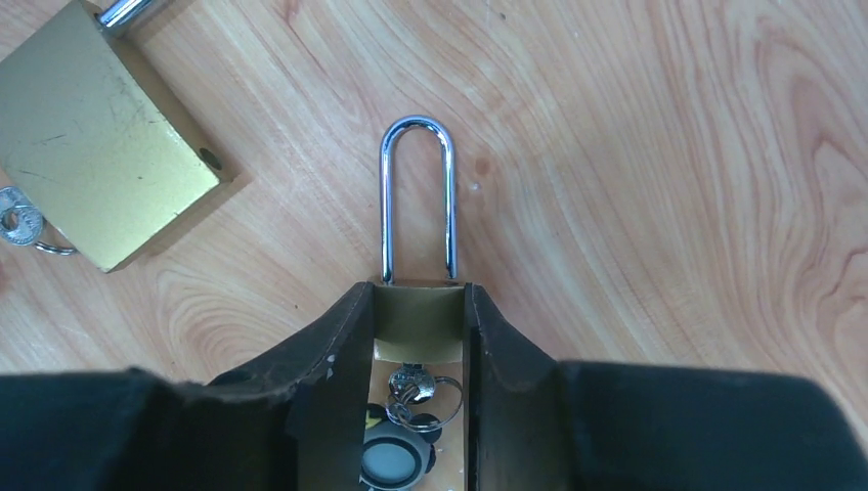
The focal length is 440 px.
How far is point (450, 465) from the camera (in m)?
0.17
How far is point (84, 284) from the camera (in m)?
0.15
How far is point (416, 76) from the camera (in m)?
0.14
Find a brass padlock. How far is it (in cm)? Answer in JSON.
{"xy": [113, 166], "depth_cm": 13.1}
